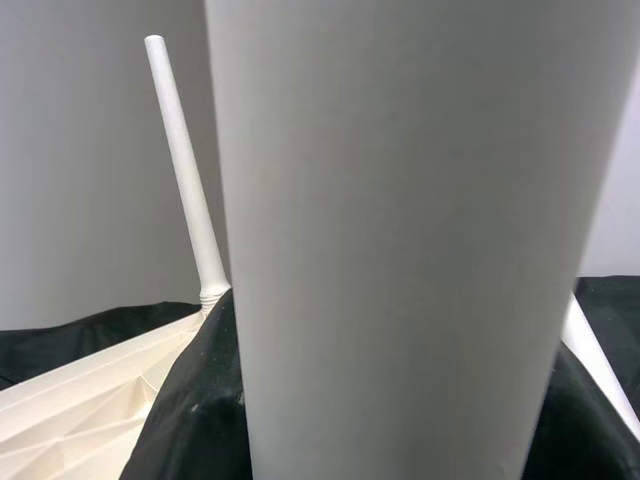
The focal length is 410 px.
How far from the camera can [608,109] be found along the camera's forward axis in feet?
0.166

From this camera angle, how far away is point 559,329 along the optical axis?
0.063 meters

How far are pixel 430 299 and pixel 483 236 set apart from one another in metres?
0.011

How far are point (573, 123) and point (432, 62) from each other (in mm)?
19

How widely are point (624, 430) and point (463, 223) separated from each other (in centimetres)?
4.4

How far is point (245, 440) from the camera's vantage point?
0.060 meters

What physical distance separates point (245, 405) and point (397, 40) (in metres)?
0.054

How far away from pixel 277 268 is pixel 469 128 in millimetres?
31

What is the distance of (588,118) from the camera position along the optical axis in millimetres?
49

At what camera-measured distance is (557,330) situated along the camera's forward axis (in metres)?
0.062

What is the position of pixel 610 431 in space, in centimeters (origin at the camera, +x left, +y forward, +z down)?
(-4.4, 6.0, 3.0)

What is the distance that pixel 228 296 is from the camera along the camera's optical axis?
0.071 meters

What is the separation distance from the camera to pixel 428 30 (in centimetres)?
4.4

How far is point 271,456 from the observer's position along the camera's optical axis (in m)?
0.061

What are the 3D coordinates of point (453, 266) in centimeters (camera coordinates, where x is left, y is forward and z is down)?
(-1.7, 5.3, 0.4)

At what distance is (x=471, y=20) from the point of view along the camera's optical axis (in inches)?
1.71

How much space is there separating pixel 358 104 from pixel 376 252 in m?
0.019

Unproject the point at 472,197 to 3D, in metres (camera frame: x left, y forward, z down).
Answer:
(-0.019, 0.050, -0.005)
